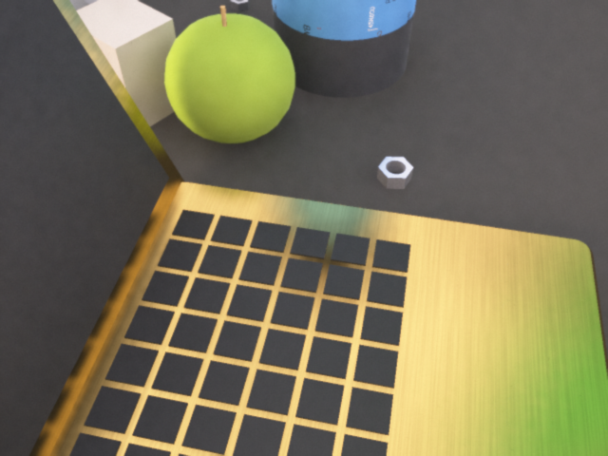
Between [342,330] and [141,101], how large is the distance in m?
0.182

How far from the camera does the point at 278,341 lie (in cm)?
24.6

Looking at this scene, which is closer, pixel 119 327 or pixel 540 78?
pixel 119 327

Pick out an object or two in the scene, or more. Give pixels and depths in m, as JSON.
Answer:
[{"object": "nut", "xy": [397, 167], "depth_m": 0.328}]

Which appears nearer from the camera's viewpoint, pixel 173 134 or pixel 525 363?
pixel 525 363

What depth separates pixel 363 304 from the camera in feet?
0.851

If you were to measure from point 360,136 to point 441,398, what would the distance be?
16.9 centimetres

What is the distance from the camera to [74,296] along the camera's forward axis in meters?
0.233

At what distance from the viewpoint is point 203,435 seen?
0.221 metres

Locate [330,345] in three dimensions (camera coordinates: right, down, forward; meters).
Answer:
(0.011, 0.048, 0.245)

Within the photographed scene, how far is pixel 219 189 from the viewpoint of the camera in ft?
1.001

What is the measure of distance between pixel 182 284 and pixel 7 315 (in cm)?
7.7

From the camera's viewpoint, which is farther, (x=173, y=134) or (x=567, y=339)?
(x=173, y=134)

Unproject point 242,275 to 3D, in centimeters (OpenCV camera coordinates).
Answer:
(-2.7, 2.1, 26.8)

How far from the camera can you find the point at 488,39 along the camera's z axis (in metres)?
0.418

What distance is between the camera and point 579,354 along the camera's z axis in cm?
24.3

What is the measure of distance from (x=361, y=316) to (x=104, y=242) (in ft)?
0.367

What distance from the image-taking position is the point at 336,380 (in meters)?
0.236
